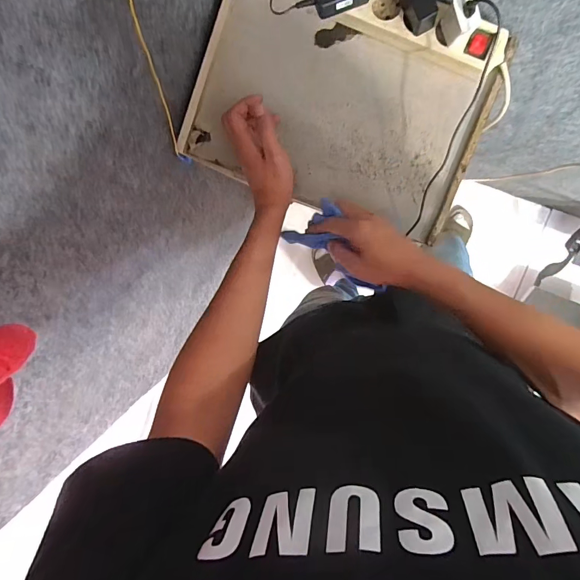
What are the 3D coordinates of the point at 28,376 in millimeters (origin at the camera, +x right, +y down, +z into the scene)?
(-298, 97, 464)

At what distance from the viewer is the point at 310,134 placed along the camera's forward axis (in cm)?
53.9

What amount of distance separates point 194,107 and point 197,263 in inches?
16.68

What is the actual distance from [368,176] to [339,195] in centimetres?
4.9

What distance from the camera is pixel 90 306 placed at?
531 mm

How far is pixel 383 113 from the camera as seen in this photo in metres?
0.520

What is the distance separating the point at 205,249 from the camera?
0.926 meters

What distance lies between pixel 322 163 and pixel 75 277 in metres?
0.352

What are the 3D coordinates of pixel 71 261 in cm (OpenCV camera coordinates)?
(-24.8, -3.4, 45.0)

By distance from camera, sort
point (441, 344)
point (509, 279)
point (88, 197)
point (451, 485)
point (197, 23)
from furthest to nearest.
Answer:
point (509, 279) > point (197, 23) > point (88, 197) > point (441, 344) > point (451, 485)

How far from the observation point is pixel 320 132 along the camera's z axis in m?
0.536

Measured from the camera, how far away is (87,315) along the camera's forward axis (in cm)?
53.4

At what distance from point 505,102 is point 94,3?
0.502 m

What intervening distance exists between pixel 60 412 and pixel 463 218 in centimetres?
127.0

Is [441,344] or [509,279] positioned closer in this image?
[441,344]

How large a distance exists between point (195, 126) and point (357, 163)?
0.240 metres

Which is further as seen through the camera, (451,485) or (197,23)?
(197,23)

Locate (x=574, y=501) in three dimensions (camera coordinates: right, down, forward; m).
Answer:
(0.149, 0.110, 0.202)

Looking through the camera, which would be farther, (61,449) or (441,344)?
(61,449)

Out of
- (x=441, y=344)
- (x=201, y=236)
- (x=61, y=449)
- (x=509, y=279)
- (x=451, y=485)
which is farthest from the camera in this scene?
(x=509, y=279)

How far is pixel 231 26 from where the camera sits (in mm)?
516

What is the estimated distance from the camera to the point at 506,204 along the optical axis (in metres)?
1.429

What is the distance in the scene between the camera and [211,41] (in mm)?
523
